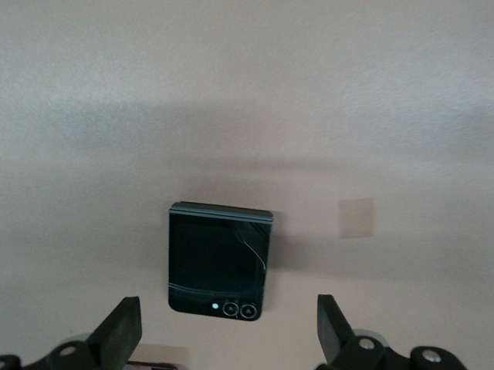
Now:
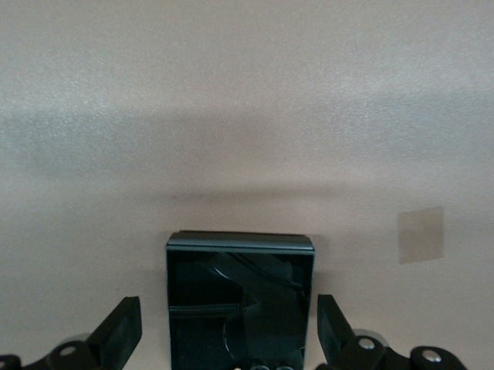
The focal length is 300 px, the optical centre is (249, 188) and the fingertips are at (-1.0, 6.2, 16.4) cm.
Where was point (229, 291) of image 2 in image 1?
[212, 246]
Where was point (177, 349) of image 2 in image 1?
[173, 287]
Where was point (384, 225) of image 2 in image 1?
[328, 208]
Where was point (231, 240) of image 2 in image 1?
[217, 210]
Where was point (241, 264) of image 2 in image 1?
[221, 226]
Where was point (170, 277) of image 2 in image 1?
[171, 232]
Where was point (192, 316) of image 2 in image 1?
[185, 263]
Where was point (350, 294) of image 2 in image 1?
[302, 258]
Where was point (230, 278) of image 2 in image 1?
[213, 236]
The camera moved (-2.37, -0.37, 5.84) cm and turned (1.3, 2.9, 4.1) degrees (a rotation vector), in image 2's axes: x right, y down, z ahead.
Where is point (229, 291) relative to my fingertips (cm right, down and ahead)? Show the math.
Match in image 1: (212, 246)
Lens distortion: small
Corrected for the turn = (212, 246) rotated by (-1.3, -2.9, -4.1) degrees = (201, 257)
Shift in y = 257 - 291 = -34 px
Pixels from centre = 257 - 188 = 69 px
Depth = (focal length * move down - pixels from centre * move ahead) / shift = (300 * (-0.37) - 69 * 5.84) / (-34) = (-111 - 402.96) / (-34) = -513.96 / (-34) = 15.1 cm
Right of the camera = (x - centre x) * depth / focal length = (229 - 249) * 15.1 / 300 = -1.0 cm
Down from the camera = (y - centre y) * depth / focal length = (291 - 188) * 15.1 / 300 = 5.2 cm
From the fingertips = (right, down, depth) - fingertips = (-1.0, 5.2, 15.1) - (-1.0, 6.2, 16.4) = (0.0, -1.0, -1.3) cm
Between the fingers? maybe
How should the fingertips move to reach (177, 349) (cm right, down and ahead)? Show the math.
Match in image 1: (173, 287)
Lens distortion: small
Corrected for the turn = (173, 287) rotated by (-1.3, -2.9, -4.1) degrees = (164, 302)
Shift in y = 302 - 349 = -47 px
Pixels from centre = 302 - 188 = 114 px
Depth = (focal length * move down - pixels from centre * move ahead) / shift = (300 * (-0.37) - 114 * 5.84) / (-47) = (-111 - 665.76) / (-47) = -776.76 / (-47) = 16.5 cm
Right of the camera ≈ -4.0 cm
Down from the camera ≈ 9.0 cm
From the fingertips = (right, down, depth) - fingertips = (-4.0, 9.0, 16.5) - (-1.0, 6.2, 16.4) = (-3.0, 2.8, 0.1) cm
Between the fingers? no
